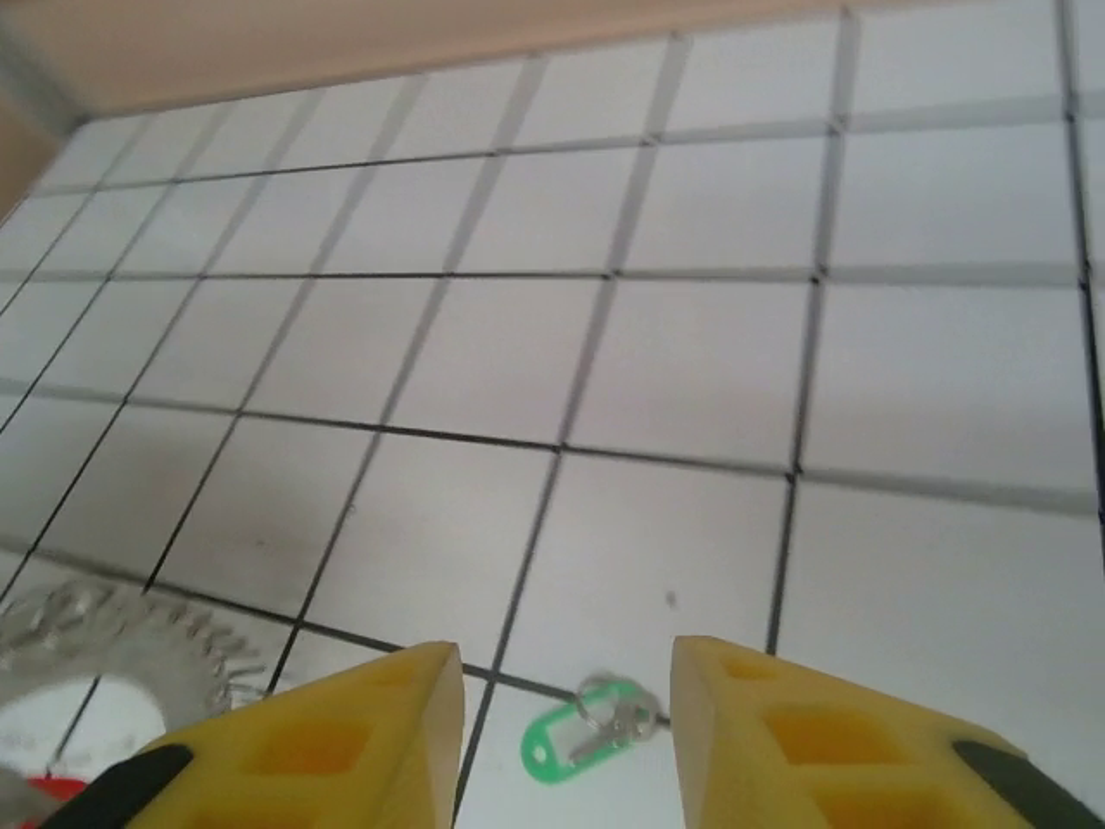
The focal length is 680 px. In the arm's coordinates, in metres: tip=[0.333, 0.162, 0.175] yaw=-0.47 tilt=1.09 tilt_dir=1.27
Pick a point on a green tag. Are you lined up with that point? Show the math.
Green tag: at (558, 733)
Where the gripper would land if it went straight down: (719, 794)
Offset right in the picture ≈ -0.054 m
Offset up in the picture ≈ 0.022 m
Picture right, in the arm's axes = (cos(yaw), sin(yaw)) = (cos(-0.47), sin(-0.47)) = (0.892, -0.453)
Picture up, in the arm's axes = (-sin(yaw), cos(yaw)) = (0.453, 0.892)
Move = offset right × picture right + offset up × picture up = -0.054 × (0.892, -0.453) + 0.022 × (0.453, 0.892) = (-0.038, 0.044) m
New position = tip + move = (0.333, 0.162) + (-0.038, 0.044) = (0.295, 0.206) m
Length of the move = √((-0.038)² + 0.044²) = 0.058 m
Lined up (within 0.02 m)? 0.058 ≥ 0.02, so no
